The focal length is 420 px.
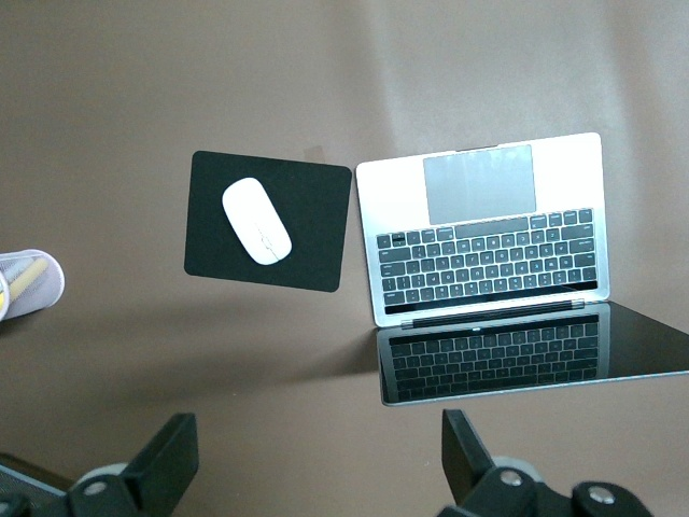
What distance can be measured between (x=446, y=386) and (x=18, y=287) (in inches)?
19.75

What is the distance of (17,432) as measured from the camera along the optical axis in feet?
1.913

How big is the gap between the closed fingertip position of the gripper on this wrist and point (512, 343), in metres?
0.331

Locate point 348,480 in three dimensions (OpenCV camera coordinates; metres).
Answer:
(0.001, 0.300, 0.572)

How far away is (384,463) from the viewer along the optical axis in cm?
56.7

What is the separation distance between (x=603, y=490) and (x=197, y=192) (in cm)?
52.9

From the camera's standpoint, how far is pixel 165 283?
55.2 cm

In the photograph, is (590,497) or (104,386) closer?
(590,497)

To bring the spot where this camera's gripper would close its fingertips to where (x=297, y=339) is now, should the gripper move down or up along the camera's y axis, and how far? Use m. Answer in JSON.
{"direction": "down", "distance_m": 0.039}

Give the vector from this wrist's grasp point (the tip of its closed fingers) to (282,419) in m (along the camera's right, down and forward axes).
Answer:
(-0.078, 0.150, 0.401)

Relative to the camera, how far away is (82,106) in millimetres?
531

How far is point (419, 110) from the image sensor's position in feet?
1.691

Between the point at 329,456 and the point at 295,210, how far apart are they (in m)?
0.336

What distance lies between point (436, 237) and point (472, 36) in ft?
0.814

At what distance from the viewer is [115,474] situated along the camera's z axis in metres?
0.111

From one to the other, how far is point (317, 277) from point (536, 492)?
0.453 meters

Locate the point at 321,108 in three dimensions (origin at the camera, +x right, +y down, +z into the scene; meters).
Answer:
(-0.033, -0.193, 0.520)

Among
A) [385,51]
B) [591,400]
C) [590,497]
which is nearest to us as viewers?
[590,497]

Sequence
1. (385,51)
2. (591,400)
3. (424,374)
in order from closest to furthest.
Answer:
(424,374) < (385,51) < (591,400)

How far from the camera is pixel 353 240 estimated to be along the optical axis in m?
0.536

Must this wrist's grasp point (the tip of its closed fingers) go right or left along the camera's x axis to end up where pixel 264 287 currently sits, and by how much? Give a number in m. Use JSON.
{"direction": "left", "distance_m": 0.099}

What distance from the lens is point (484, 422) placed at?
1.825ft

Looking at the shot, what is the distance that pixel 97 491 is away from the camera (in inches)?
3.99

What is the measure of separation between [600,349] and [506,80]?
33.0cm

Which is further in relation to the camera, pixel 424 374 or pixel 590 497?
pixel 424 374

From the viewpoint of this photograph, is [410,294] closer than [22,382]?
Yes

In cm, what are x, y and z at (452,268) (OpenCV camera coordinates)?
(13.3, 0.7, 53.1)
